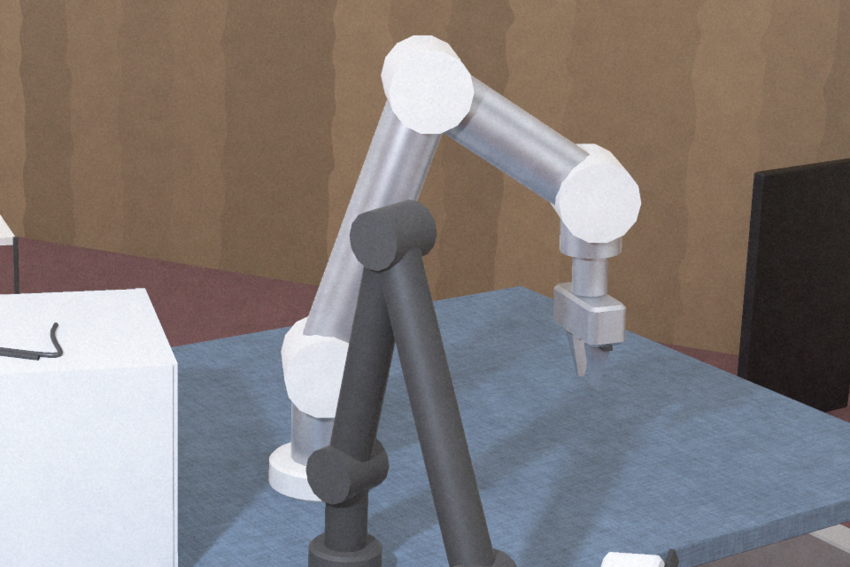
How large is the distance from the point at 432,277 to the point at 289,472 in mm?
3214

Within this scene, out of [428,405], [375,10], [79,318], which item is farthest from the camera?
[375,10]

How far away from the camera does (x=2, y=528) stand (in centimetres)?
204.8

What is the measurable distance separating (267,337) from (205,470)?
523 mm

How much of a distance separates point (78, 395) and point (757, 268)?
2.771 meters

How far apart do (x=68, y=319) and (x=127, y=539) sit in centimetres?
25.7

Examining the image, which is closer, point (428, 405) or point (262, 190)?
point (428, 405)

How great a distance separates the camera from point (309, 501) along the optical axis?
2.341 metres

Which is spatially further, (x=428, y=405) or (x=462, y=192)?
(x=462, y=192)

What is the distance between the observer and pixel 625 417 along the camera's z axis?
265.0 centimetres

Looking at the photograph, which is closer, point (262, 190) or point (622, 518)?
point (622, 518)

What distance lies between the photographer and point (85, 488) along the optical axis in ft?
6.755

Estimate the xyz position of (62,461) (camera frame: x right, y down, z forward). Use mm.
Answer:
(-371, 182, 2044)

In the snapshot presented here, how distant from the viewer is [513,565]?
6.515ft

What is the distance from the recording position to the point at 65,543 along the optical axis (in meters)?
2.071

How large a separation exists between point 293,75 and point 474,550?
371.6 centimetres

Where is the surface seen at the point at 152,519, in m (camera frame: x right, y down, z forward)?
(-0.284, 0.247, 2.088)

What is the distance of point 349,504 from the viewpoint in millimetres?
2111

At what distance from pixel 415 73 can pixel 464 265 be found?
3286mm

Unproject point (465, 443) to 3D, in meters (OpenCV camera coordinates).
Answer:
(0.040, 0.159, 1.987)

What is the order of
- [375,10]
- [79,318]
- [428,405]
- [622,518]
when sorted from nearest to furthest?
[428,405]
[79,318]
[622,518]
[375,10]

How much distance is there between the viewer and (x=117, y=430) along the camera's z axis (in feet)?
6.724

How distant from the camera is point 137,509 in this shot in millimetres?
2080
